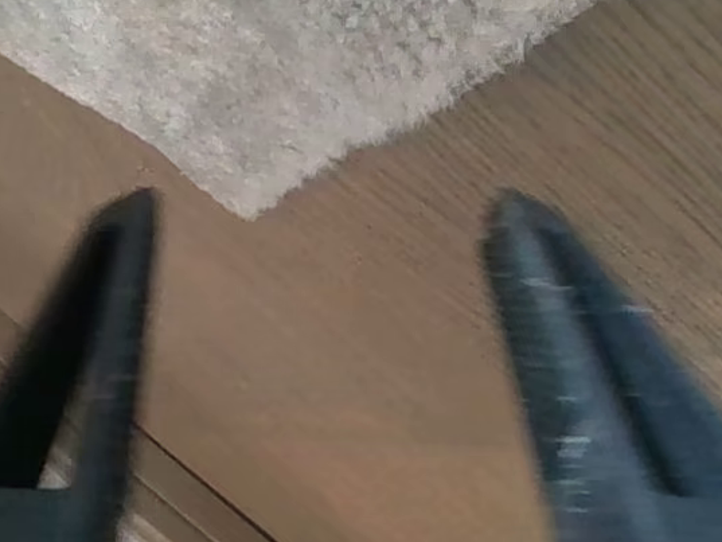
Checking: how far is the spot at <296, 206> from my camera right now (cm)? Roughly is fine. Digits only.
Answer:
36
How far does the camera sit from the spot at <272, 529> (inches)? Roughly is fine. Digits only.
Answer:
30
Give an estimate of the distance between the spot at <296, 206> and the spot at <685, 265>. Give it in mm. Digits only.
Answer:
156
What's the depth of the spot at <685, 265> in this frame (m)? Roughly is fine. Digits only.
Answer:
0.27
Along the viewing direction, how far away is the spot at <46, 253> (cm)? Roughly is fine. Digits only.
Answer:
56
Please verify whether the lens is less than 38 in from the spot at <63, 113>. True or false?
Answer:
true
